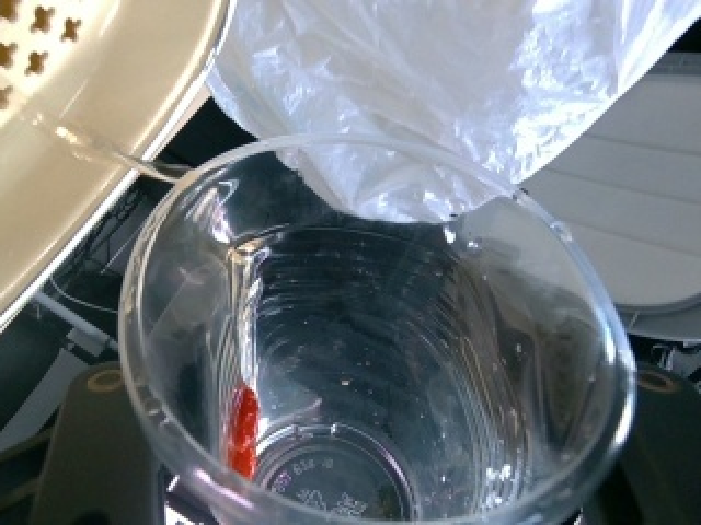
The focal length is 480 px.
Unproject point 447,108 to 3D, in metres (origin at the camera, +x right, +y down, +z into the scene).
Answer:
(0.035, -0.055, 0.175)

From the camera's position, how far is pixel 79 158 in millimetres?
124

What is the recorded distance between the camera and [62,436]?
0.06 metres

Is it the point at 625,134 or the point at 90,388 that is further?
the point at 625,134

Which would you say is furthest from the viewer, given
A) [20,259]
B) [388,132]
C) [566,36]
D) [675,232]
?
[675,232]

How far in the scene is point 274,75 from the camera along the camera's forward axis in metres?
0.20

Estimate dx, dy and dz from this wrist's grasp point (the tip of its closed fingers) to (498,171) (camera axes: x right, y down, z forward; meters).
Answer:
(0.059, -0.042, 0.080)

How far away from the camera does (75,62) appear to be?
120 millimetres

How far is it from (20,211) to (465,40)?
142 mm

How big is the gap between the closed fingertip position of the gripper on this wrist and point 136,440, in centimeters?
6.2

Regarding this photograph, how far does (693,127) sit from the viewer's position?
31.1 centimetres

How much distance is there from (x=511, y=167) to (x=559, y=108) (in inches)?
1.19

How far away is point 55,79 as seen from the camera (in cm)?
11.8

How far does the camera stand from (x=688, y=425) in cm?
6.5

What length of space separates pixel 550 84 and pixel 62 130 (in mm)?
148

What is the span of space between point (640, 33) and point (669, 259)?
17.4 cm

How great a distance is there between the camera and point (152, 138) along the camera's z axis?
0.13 metres

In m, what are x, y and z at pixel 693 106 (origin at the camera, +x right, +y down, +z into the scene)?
(0.212, -0.098, 0.316)

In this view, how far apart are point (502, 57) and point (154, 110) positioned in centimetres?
10.9

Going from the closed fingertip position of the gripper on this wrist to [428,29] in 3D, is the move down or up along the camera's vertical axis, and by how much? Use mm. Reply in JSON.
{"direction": "up", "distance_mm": 84}

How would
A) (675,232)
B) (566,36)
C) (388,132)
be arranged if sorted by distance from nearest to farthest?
(566,36) → (388,132) → (675,232)

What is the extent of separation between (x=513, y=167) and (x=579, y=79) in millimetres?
40

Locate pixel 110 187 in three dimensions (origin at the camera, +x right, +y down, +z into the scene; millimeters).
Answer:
(-68, -21, 129)

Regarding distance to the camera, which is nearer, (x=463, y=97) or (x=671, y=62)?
(x=463, y=97)

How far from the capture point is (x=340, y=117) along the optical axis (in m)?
0.21

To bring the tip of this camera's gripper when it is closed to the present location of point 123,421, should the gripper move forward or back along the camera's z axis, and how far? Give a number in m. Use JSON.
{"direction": "back", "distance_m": 0.051}

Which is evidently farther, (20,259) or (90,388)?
(20,259)
